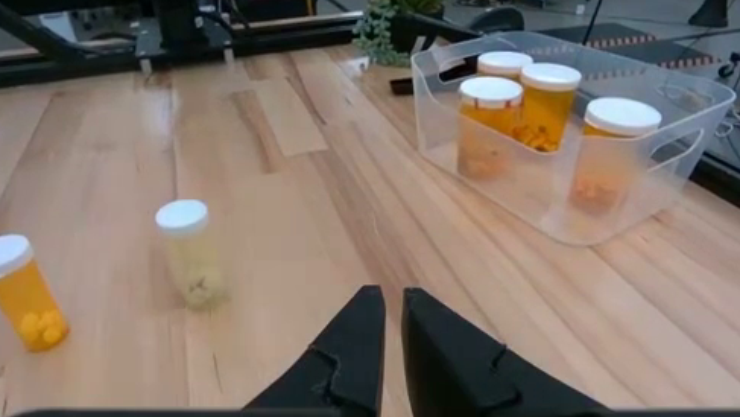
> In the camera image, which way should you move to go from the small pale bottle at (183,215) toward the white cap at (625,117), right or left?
right
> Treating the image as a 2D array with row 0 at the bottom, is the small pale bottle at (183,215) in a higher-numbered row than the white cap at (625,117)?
no
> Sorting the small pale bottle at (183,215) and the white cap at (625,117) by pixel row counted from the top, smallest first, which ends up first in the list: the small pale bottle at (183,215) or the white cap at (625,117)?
the white cap
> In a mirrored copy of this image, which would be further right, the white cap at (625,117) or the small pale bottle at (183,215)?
the small pale bottle
